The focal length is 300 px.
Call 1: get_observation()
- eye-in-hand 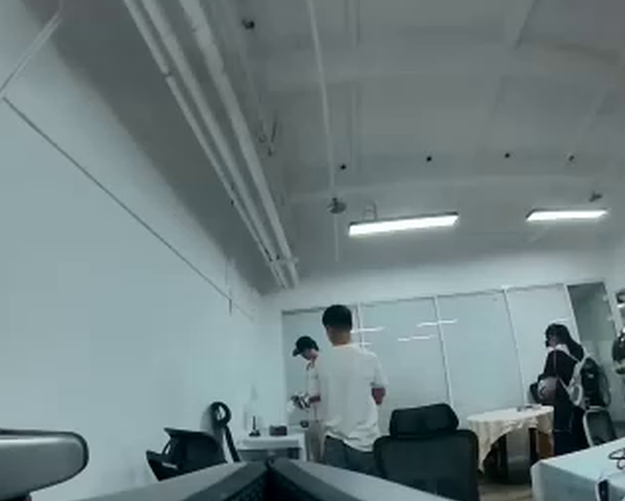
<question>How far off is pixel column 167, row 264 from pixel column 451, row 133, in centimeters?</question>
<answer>343 cm</answer>
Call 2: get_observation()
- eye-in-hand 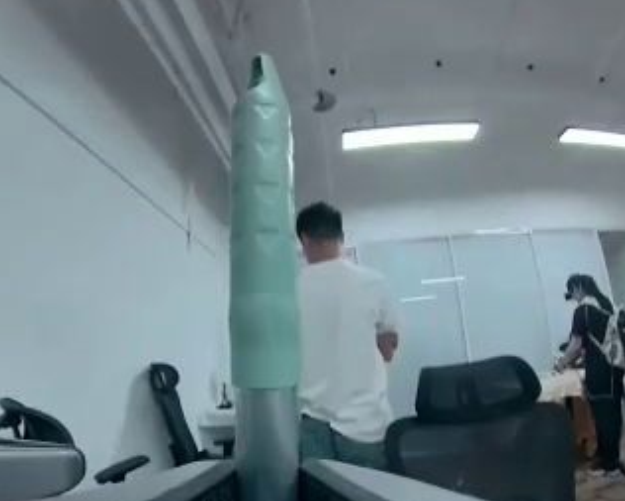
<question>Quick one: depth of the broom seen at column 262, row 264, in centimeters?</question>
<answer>10 cm</answer>
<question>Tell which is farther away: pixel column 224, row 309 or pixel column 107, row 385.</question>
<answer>Pixel column 224, row 309</answer>
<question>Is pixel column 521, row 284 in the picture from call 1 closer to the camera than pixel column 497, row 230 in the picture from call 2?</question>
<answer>No</answer>
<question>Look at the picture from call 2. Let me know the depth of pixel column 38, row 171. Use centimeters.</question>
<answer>93 cm</answer>
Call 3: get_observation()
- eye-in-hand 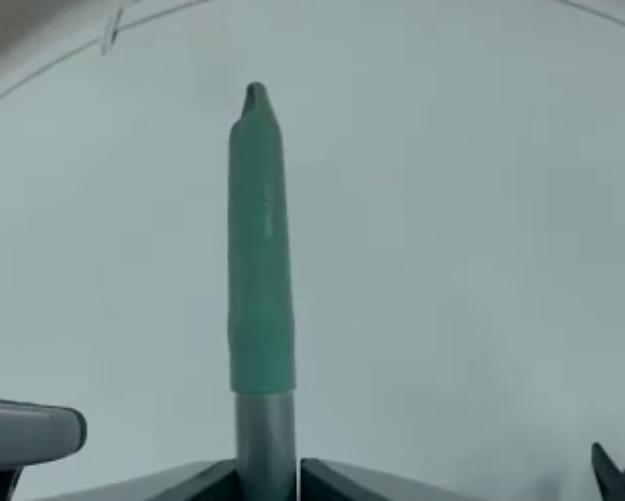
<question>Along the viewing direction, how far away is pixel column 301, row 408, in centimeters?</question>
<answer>48 cm</answer>
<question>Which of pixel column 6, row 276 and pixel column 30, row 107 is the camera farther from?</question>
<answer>Pixel column 30, row 107</answer>
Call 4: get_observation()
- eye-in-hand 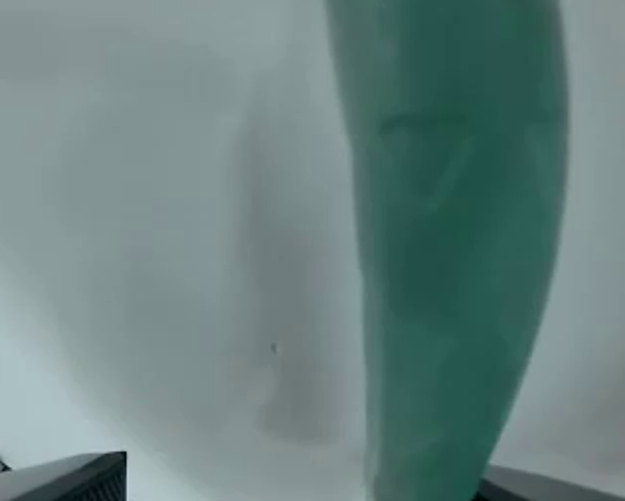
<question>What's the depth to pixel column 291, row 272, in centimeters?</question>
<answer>10 cm</answer>
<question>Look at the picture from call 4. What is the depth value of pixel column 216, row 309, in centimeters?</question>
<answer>11 cm</answer>
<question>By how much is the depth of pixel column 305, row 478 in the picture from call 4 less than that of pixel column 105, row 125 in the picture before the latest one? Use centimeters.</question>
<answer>53 cm</answer>
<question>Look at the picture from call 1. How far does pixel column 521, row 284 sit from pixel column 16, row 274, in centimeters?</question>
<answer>561 cm</answer>
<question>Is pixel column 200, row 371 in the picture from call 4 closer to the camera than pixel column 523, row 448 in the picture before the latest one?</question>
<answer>Yes</answer>
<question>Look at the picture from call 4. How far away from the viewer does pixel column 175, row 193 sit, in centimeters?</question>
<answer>10 cm</answer>
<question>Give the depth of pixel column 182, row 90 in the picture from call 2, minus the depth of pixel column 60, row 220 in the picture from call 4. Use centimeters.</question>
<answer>159 cm</answer>
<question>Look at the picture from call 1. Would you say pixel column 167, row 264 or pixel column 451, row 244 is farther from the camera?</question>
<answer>Pixel column 451, row 244</answer>
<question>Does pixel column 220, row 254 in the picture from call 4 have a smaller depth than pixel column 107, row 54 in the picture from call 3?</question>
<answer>Yes</answer>
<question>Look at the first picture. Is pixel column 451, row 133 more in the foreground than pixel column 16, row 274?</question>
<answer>No</answer>
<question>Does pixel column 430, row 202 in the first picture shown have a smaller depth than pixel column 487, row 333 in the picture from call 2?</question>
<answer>No</answer>
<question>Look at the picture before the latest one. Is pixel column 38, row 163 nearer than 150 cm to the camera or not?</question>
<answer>Yes</answer>
